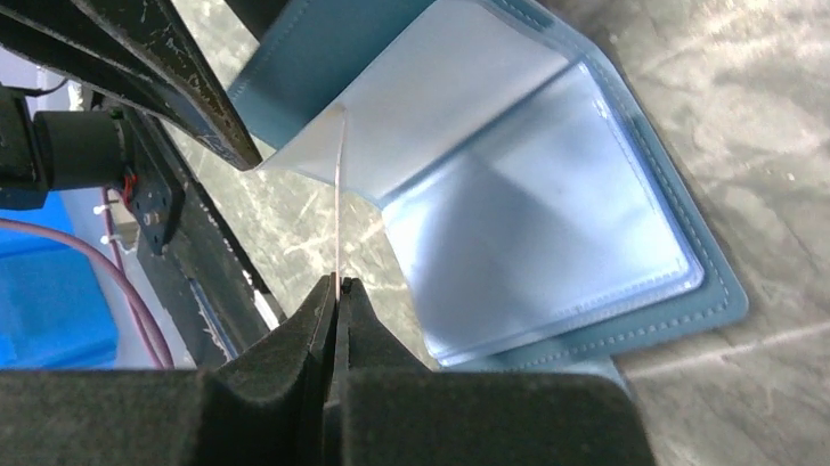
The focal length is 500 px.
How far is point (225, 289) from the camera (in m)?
0.337
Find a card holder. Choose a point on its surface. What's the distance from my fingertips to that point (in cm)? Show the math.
Where the fingertips would meet: pixel (340, 287), depth ≈ 14.9 cm
Card holder: pixel (604, 278), depth ≈ 14.2 cm
Forward = object depth − fingertip depth = 14.2 − 14.9 = -0.7 cm
Right of the fingertips ≈ 7.6 cm
Down from the fingertips ≈ -0.3 cm
Straight-line distance = √(forward² + right² + down²) = √((-0.7)² + 7.6² + (-0.3)²) = 7.6 cm
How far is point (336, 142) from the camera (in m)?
0.168
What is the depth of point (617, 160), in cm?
13.7
